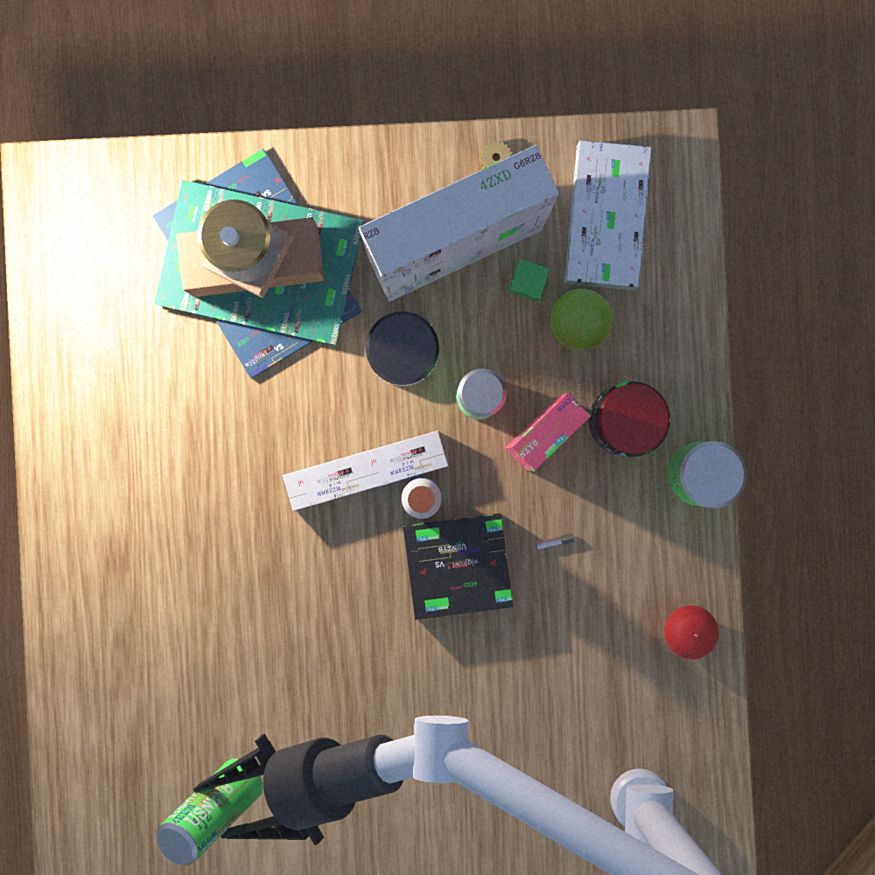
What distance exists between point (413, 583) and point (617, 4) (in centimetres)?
137.5

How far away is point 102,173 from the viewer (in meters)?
2.005

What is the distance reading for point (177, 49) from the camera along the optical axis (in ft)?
9.639

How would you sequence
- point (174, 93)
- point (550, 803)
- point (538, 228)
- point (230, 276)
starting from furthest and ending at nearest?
1. point (174, 93)
2. point (538, 228)
3. point (230, 276)
4. point (550, 803)

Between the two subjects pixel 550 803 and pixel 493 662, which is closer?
pixel 550 803

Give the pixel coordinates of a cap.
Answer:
(229, 235)

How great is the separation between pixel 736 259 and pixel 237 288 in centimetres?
124.6

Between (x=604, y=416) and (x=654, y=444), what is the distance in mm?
63

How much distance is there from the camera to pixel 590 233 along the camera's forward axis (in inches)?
77.40

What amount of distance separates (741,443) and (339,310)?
115.5 centimetres

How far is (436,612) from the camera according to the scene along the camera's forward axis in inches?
77.43

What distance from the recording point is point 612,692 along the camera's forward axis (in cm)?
200.0

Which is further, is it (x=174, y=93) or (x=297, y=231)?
(x=174, y=93)

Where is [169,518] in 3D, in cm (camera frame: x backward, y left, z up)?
(-200.1, 31.3, -9.5)

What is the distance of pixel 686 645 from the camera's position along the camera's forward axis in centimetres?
194.7

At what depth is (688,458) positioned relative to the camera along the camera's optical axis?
189.4 centimetres

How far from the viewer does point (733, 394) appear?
9.625 feet

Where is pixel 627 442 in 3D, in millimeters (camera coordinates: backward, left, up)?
(-1899, -211, -5)
